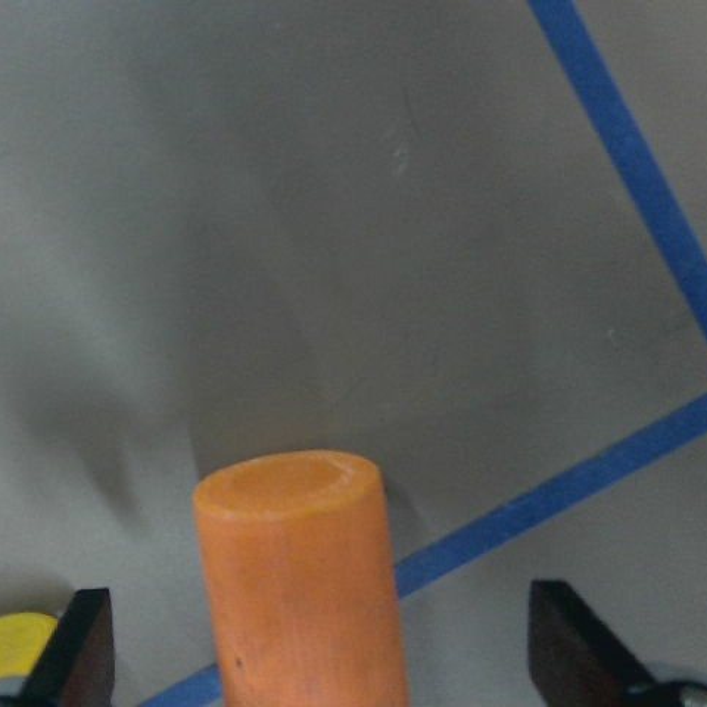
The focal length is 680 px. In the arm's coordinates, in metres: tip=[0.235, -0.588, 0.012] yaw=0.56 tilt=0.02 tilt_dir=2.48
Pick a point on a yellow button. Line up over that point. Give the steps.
Yellow button: at (0, 648)
Spot straight below the gripper: (314, 601)
Offset right in the picture ≈ -0.081 m
Offset up in the picture ≈ -0.020 m
Picture right, in the arm's axes = (cos(yaw), sin(yaw)) = (cos(0.56), sin(0.56)) = (0.847, 0.531)
Picture up, in the arm's axes = (-sin(yaw), cos(yaw)) = (-0.531, 0.847)
Move = offset right × picture right + offset up × picture up = -0.081 × (0.847, 0.531) + (-0.020) × (-0.531, 0.847) = (-0.058, -0.060) m
Goal = tip + move = (0.235, -0.588) + (-0.058, -0.060) = (0.177, -0.648) m
Distance to move = √((-0.058)² + (-0.060)²) = 0.083 m
Lined up already (within 0.02 m)? 0.083 ≥ 0.02, so no
